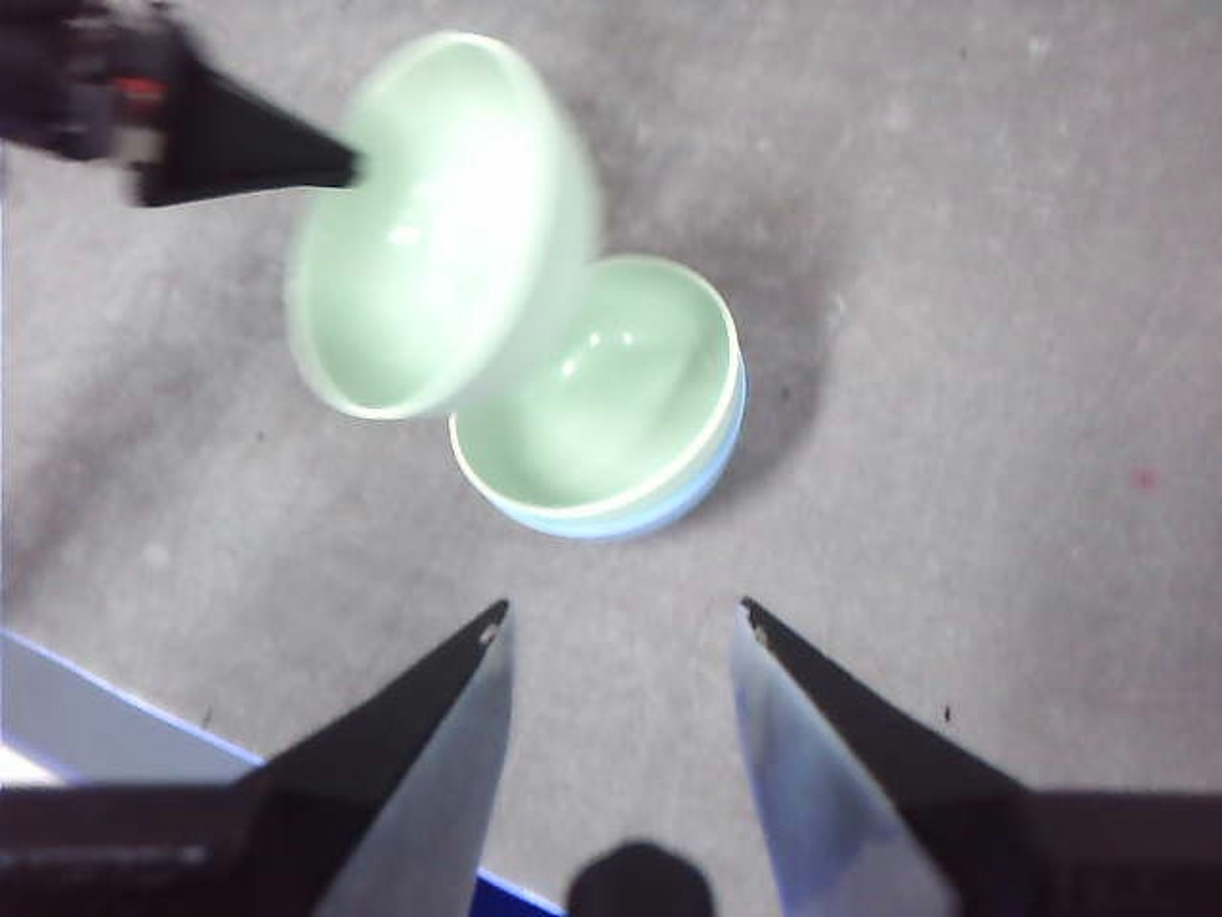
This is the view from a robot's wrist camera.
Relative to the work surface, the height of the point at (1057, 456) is 0 mm.
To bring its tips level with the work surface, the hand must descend 254 mm.
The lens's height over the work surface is 382 mm.
